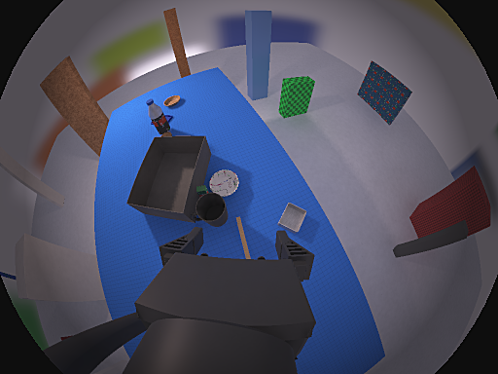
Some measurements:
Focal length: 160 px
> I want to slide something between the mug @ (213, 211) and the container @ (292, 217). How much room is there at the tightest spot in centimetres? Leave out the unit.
14.8
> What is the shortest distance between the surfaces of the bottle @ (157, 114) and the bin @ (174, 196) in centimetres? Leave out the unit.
10.2
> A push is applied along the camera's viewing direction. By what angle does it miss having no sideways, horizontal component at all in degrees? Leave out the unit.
26
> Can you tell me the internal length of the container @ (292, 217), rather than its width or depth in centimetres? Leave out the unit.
6.8
